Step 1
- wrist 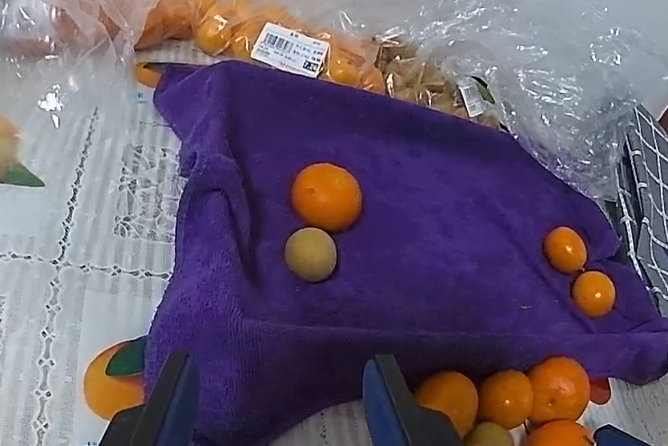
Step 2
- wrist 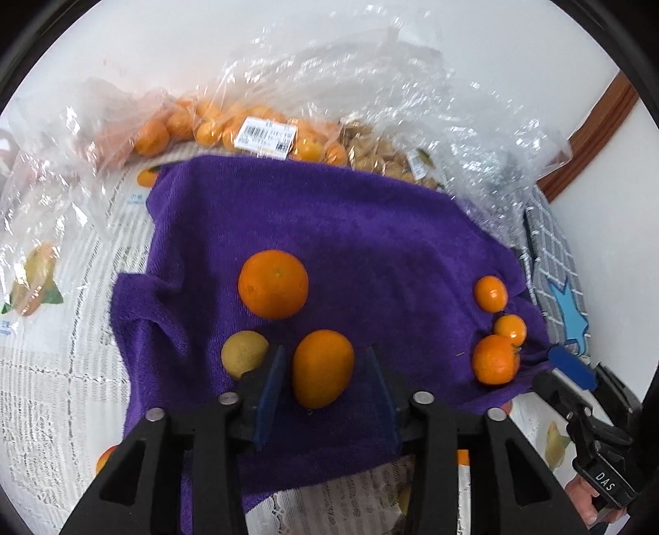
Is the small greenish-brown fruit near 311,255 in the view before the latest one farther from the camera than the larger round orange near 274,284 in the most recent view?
yes
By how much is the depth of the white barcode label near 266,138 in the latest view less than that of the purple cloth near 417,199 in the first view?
11.9 cm
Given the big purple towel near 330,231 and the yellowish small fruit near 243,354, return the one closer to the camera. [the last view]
the yellowish small fruit
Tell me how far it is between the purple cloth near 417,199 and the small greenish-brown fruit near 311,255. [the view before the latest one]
12.9 cm
